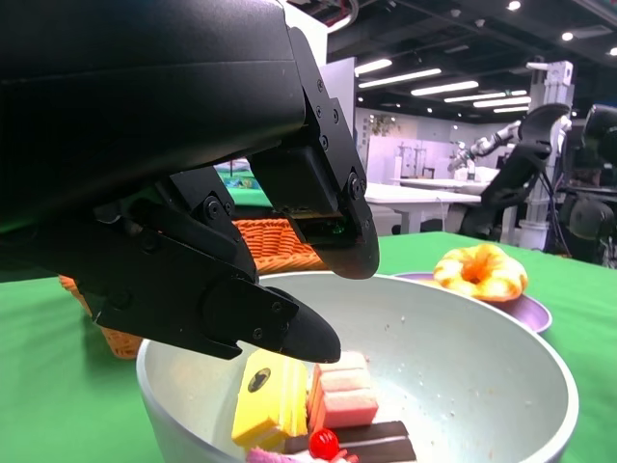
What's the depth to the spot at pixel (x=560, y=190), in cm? 273.5 centimetres
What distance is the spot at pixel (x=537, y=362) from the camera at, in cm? 18.0 centimetres
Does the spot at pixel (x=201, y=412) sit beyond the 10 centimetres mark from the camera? yes
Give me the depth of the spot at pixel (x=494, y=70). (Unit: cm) 483.1 centimetres
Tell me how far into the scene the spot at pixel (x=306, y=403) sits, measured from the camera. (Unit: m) 0.224 metres
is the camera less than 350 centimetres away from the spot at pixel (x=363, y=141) no
